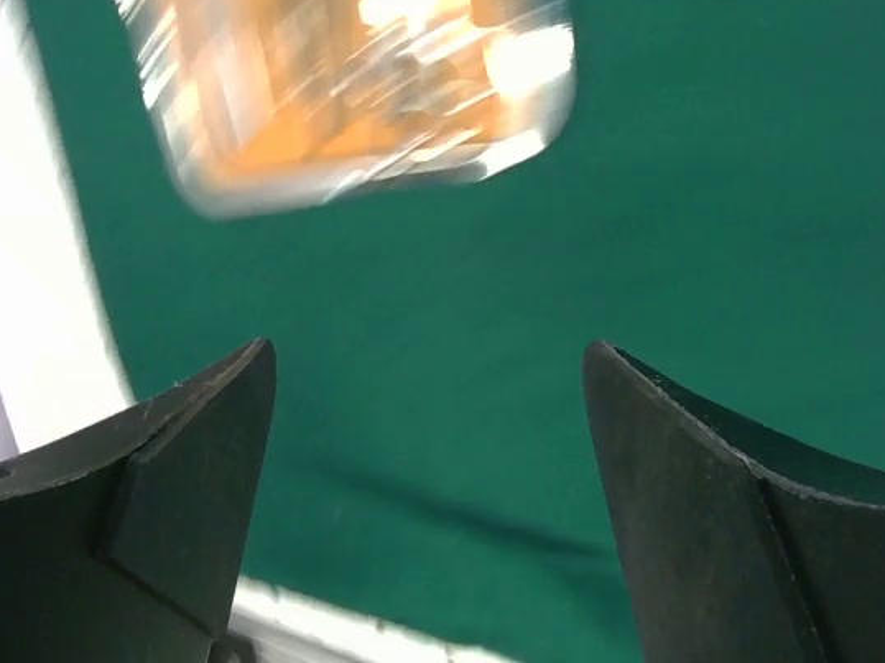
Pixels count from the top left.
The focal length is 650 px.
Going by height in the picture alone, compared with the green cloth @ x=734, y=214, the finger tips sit lower.
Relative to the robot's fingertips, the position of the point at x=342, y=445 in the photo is lower.
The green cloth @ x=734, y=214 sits 20.8 centimeters from the gripper's fingertips.
